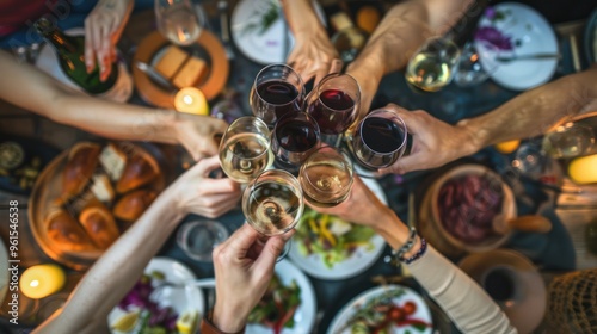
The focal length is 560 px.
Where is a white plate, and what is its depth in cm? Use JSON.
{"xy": [351, 261], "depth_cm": 114.8}
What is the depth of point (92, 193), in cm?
113.3
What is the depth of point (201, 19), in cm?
122.3
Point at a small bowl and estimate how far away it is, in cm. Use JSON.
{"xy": [445, 235], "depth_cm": 113.2}
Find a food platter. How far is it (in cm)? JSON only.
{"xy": [51, 204], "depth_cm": 111.0}
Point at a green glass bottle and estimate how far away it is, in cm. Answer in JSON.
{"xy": [75, 59], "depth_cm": 115.1}
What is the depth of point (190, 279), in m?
1.133
